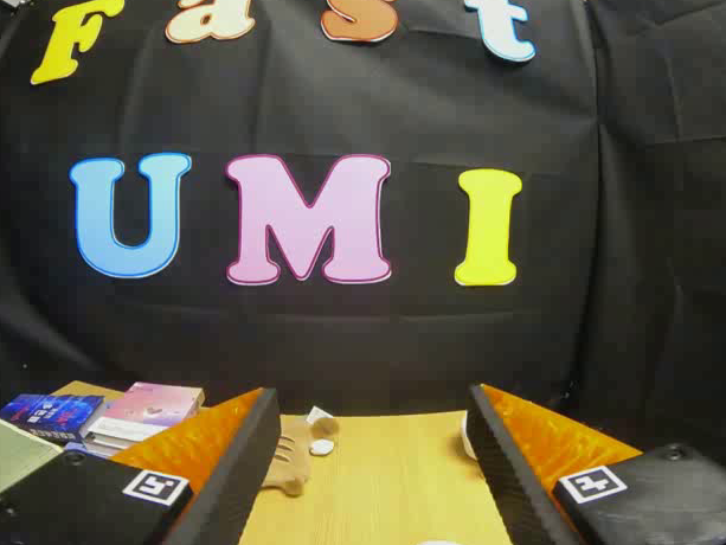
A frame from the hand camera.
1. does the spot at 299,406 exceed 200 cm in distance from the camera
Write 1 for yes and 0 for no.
0
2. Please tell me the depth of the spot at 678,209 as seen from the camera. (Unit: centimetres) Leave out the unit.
63.4
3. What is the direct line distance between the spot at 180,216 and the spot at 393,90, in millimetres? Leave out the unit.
582
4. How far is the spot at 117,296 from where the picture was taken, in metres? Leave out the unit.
0.797
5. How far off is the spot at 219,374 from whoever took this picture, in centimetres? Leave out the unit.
83.7
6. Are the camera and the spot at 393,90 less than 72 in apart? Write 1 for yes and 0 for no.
1
